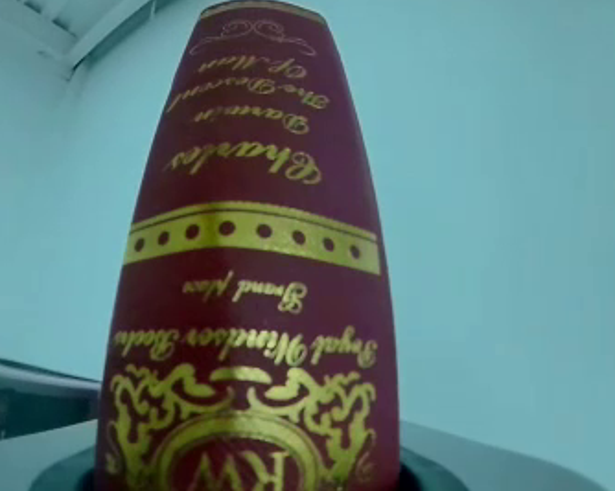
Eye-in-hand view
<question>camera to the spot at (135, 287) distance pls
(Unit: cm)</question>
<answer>About 6.1 cm.</answer>
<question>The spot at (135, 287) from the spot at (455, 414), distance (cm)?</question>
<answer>About 48.2 cm.</answer>
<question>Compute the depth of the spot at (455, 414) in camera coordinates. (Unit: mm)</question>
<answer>About 370 mm.</answer>
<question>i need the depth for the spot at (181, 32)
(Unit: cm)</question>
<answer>About 102.7 cm.</answer>
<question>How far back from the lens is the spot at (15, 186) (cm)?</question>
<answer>About 107.4 cm.</answer>
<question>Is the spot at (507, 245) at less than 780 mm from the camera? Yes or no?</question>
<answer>Yes.</answer>
